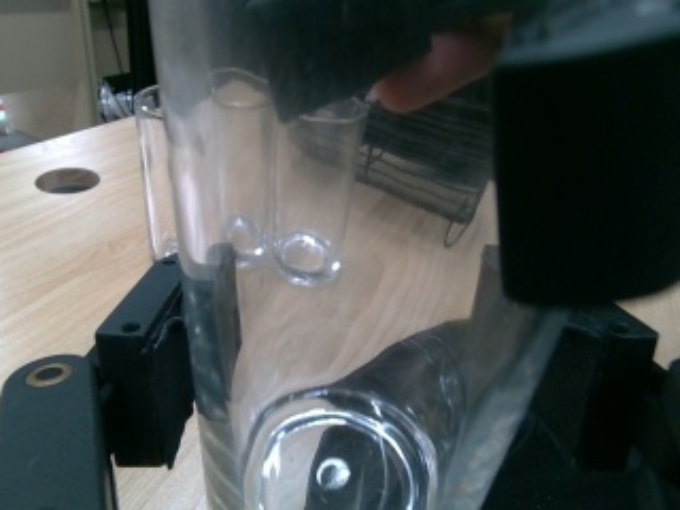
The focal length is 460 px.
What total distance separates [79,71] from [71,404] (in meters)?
1.914

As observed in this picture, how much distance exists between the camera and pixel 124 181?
38.1cm

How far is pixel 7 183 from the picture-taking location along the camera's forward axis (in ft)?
1.141

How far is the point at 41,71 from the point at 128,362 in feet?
5.973

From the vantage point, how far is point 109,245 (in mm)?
305

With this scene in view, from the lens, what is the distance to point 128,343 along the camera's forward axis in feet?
0.219

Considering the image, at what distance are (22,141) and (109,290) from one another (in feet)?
6.785

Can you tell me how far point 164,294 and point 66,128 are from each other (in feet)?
6.908

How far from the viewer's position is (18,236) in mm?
295

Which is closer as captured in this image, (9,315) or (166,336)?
(166,336)

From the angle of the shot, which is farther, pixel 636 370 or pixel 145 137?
pixel 145 137

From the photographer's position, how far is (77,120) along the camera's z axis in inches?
69.12

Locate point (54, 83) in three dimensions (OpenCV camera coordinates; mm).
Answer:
(-997, -598, 1526)

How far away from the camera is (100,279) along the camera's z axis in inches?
10.82

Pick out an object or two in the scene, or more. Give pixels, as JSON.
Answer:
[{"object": "glass wall", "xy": [328, 351]}]

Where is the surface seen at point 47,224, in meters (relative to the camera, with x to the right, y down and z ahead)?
(-0.208, -0.022, 0.313)

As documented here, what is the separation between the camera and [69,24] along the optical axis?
149.2 cm

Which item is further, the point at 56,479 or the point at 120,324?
the point at 120,324
